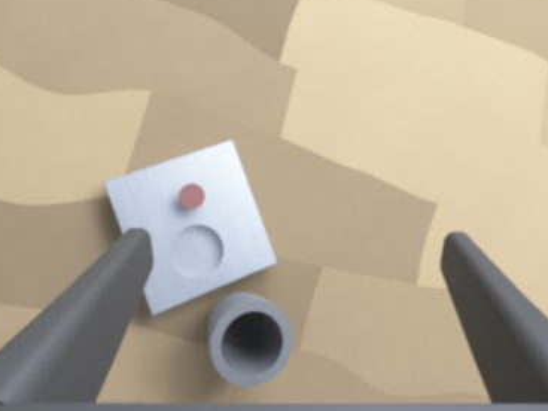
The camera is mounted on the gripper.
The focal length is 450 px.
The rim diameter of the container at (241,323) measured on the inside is 3 cm.
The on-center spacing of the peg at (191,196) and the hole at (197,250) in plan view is 3 cm.
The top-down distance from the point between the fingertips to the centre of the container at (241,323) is 5 cm.
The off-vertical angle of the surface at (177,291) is 90°.
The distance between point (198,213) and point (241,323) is 7 cm.
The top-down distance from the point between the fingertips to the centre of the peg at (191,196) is 3 cm.
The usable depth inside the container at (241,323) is 4 cm.
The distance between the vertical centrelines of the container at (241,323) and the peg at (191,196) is 7 cm.
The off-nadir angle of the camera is 12°.
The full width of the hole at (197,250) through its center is 3 cm.
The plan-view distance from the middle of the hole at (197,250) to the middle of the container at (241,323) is 5 cm.
